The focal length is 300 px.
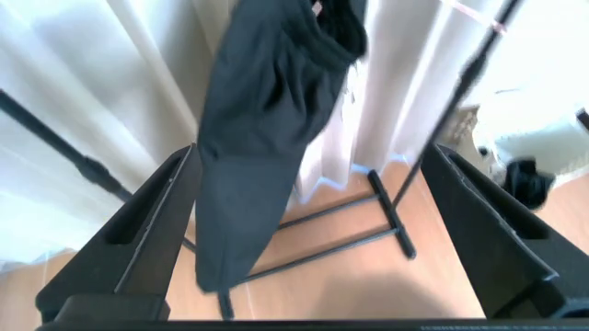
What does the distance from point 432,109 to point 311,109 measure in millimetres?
782

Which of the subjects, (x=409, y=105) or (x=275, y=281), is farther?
(x=275, y=281)

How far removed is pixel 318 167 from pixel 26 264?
1350mm

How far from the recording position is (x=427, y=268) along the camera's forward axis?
118.5 cm

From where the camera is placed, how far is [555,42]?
0.816 m

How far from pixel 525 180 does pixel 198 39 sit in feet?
3.508

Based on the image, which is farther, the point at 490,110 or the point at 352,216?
the point at 352,216

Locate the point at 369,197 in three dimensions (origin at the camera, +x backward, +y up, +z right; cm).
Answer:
(-134.2, -13.8, 34.7)

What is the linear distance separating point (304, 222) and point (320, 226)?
7.4cm

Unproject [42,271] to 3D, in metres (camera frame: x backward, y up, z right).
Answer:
(-1.297, -0.461, -1.089)

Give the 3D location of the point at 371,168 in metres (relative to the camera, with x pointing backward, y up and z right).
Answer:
(-1.350, -0.011, 0.357)

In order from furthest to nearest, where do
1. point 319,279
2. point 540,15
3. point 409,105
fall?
1. point 319,279
2. point 409,105
3. point 540,15

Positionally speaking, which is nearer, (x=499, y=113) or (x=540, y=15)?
(x=540, y=15)

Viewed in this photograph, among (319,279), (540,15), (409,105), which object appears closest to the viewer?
(540,15)

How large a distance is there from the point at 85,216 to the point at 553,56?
1646 mm

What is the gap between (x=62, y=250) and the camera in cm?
131.1

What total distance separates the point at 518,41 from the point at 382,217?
0.787 metres

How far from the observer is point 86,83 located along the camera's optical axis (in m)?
0.601

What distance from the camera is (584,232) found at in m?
1.211

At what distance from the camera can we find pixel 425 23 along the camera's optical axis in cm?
72.5

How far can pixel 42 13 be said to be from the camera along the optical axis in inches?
19.11

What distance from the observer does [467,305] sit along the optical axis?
1105 mm

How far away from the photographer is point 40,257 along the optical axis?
129.9 cm
